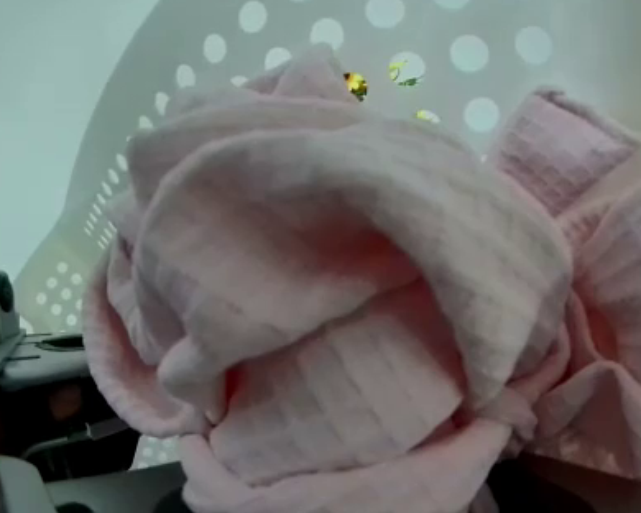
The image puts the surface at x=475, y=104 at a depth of 0.410 m.
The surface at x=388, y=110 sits 0.401 m from the camera.
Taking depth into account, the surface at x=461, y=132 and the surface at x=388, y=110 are 0.156 m apart.
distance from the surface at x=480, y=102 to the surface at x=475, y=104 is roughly 0.018 m
